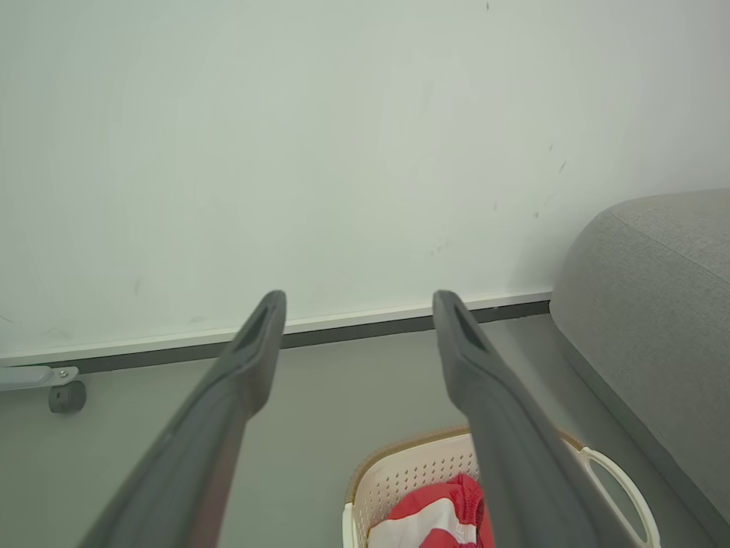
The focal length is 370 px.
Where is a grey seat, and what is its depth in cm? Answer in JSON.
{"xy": [699, 294], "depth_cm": 41.9}
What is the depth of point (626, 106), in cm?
61.5
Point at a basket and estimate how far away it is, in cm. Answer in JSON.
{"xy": [421, 461], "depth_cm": 46.0}
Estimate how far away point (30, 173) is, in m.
0.52
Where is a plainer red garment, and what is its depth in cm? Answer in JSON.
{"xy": [438, 518], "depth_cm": 43.6}
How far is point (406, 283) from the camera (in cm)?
73.6
